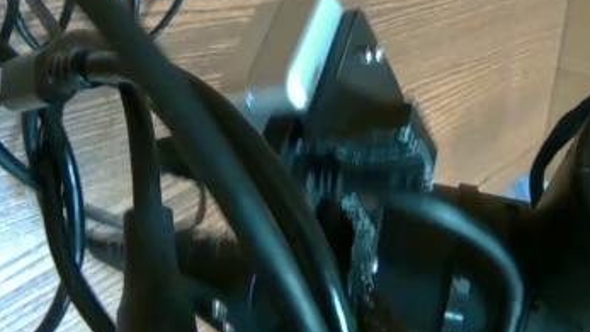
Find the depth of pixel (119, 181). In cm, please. 40.5 centimeters from the camera.
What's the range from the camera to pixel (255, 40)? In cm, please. 14.3 centimeters from the camera.
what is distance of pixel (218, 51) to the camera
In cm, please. About 42.0 centimeters.
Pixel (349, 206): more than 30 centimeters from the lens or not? no
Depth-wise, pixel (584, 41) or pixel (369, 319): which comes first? Pixel (369, 319) is the nearer one.
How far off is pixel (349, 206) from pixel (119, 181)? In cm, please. They're about 28.0 centimeters apart.
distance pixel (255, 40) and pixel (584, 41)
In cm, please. The distance is about 84.9 centimeters.
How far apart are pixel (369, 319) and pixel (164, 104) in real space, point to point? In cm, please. Roughly 4.2 centimeters in a straight line.
